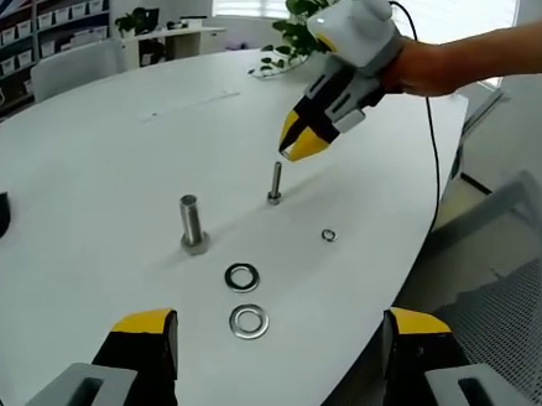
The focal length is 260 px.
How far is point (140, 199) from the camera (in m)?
0.334
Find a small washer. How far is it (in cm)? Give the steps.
Location: (233, 267)
Endpoints: (225, 277), (259, 277)
Apparent size = 259 - 225 = 34 px
Actual size ≈ 3.5 cm
Distance = focal length × actual size / apparent size = 260 × 3.5 / 34 = 26.8 cm
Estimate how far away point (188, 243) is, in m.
0.274
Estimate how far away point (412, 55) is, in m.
0.206
